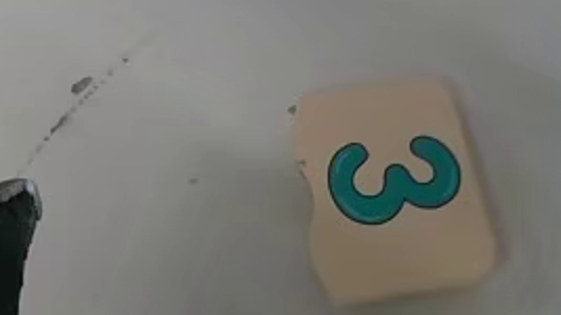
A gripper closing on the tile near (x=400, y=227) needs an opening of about 27mm.
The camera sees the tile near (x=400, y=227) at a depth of 130mm.
